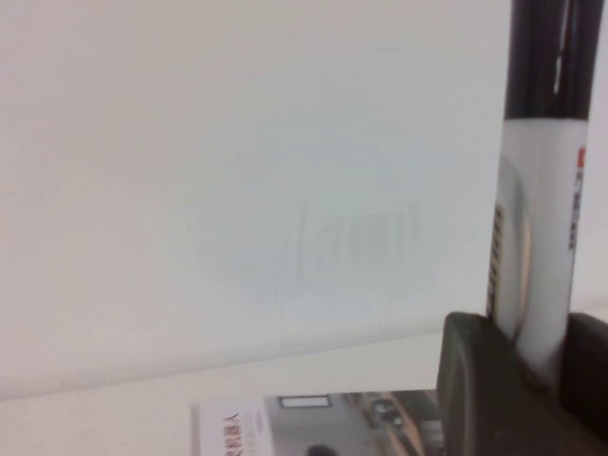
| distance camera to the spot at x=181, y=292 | 49.6 centimeters. |
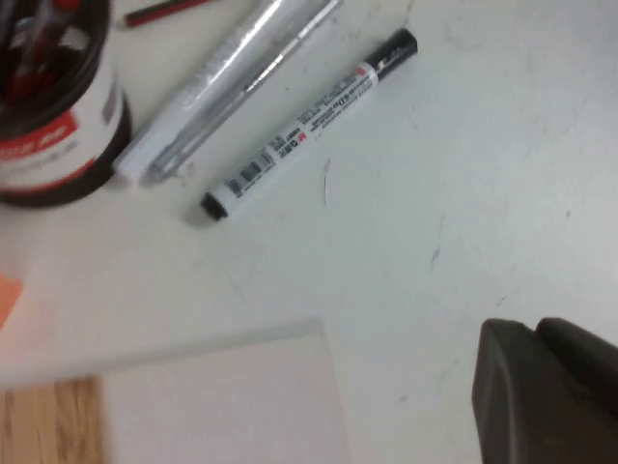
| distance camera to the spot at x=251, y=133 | 29.3 centimeters. |
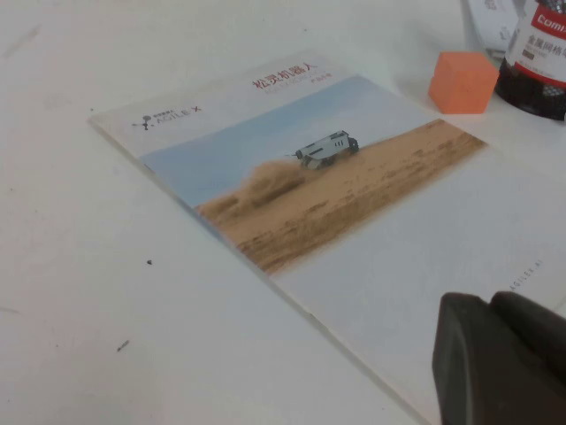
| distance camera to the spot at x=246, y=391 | 23.7 centimeters. |
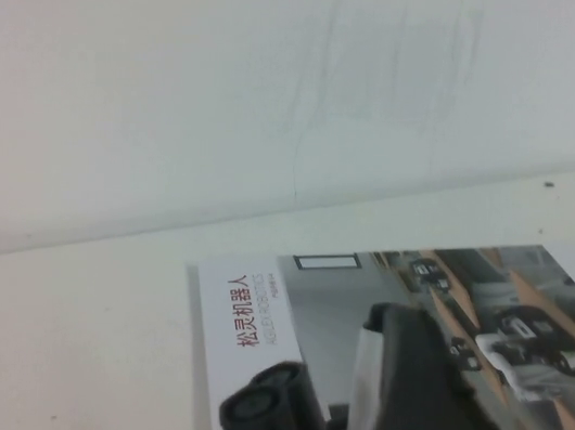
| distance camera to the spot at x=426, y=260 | 46.2 centimeters. |
